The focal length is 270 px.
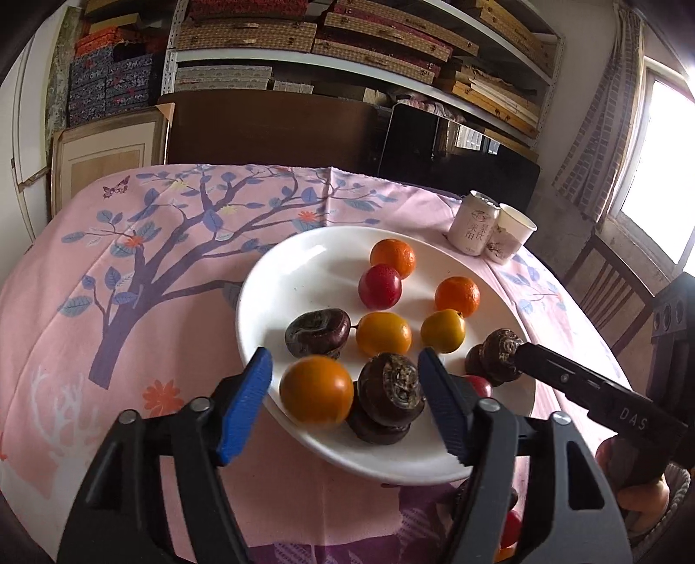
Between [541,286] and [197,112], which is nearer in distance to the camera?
[541,286]

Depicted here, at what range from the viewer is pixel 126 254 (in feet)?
0.717

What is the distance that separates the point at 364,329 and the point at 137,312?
18.9cm

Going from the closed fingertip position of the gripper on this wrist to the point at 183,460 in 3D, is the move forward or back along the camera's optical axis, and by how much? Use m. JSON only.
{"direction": "back", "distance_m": 0.084}

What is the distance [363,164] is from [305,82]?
480 mm

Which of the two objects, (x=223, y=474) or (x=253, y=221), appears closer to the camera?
(x=223, y=474)

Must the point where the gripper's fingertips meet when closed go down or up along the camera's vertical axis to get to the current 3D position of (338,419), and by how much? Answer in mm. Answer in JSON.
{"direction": "down", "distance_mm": 32}

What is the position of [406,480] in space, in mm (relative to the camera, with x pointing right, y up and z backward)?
(31, -98, -106)

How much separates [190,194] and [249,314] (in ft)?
0.903

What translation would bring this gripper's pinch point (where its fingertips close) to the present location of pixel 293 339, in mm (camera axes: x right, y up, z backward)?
(-32, 0, -37)

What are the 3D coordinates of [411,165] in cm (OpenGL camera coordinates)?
(28.3, 50.7, -101.8)

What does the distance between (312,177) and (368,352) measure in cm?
36.4

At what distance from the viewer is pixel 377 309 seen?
229 mm

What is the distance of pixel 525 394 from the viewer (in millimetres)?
166

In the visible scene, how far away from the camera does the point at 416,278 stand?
288 millimetres

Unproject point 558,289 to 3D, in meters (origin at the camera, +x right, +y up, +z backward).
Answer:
(0.379, -0.006, -0.360)

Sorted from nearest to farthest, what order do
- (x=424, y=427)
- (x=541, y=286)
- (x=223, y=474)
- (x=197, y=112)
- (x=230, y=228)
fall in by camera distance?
(x=223, y=474), (x=424, y=427), (x=230, y=228), (x=541, y=286), (x=197, y=112)

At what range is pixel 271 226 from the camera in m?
0.316

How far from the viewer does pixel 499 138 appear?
40.96 inches

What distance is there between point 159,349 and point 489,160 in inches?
54.79

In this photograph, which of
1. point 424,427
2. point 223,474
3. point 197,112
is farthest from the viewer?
point 197,112

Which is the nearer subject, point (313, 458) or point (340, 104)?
point (313, 458)

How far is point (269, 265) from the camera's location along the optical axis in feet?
0.695

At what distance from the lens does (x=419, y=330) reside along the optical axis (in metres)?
0.233

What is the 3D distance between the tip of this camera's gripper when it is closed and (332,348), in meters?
0.034

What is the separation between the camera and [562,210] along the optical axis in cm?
105.4

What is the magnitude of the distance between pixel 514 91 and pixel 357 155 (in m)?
1.020
